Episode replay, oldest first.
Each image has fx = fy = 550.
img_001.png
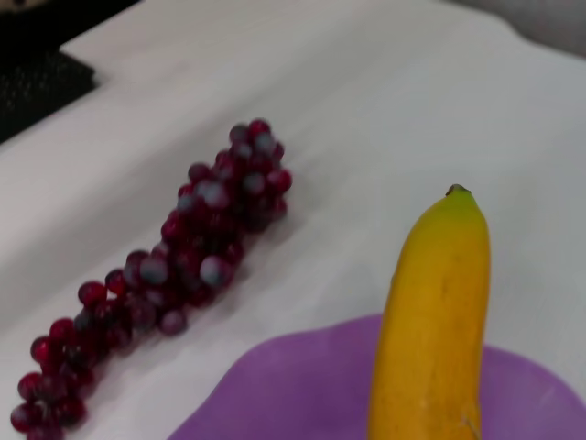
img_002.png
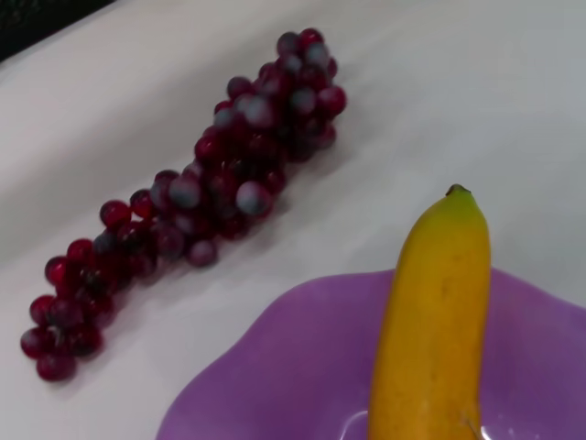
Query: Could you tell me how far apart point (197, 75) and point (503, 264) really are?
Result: around 10.8 in
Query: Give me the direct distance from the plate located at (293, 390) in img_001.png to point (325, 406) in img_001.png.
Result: around 0.7 in
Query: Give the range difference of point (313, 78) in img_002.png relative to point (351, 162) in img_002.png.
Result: around -2.0 in
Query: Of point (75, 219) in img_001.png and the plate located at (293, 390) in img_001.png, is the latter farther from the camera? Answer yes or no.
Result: no
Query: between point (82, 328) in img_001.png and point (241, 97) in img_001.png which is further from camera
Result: point (241, 97) in img_001.png
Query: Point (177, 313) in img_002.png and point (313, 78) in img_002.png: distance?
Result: around 6.0 in
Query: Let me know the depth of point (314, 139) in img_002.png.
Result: around 12.9 in
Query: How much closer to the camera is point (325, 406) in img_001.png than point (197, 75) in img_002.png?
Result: 6.0 in
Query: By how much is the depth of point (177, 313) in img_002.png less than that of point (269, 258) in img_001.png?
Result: 3.3 in
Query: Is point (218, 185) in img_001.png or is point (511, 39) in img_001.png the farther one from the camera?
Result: point (511, 39) in img_001.png
